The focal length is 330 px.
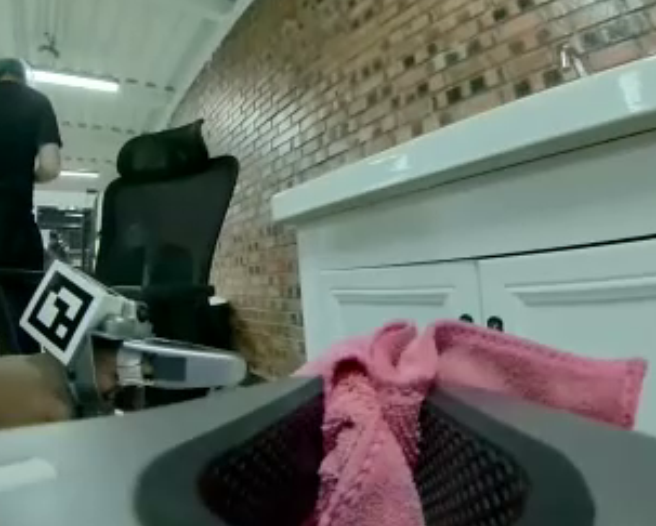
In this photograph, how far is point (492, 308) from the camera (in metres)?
0.333

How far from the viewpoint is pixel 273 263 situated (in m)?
1.652

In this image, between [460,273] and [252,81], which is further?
[252,81]

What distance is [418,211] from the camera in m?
0.401

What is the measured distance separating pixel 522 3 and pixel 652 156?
754 mm

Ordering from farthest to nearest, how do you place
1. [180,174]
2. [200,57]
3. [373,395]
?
1. [200,57]
2. [180,174]
3. [373,395]

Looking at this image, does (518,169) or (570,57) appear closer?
(518,169)

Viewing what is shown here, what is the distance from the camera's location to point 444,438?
0.089m

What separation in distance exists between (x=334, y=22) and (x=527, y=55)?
91.2 centimetres

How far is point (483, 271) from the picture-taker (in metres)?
0.339

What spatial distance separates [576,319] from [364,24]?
125.9 centimetres

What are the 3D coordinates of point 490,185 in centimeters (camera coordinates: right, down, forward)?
(17.7, -8.3, 32.3)

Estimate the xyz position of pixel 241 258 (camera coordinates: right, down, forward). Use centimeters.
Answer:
(-51.5, -2.1, 194.2)

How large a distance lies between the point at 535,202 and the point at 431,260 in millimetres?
145

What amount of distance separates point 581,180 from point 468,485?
0.297 meters

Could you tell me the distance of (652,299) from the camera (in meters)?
0.209

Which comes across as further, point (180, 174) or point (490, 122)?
point (180, 174)

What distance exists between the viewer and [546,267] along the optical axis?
0.284 m

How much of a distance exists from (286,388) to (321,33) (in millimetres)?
1584

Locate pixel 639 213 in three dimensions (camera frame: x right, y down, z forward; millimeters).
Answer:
(273, -35, 211)

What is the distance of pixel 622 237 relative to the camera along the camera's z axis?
0.740ft

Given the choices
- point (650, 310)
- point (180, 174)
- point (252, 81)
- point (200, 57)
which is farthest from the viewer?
point (200, 57)

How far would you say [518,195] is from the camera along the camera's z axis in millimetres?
300
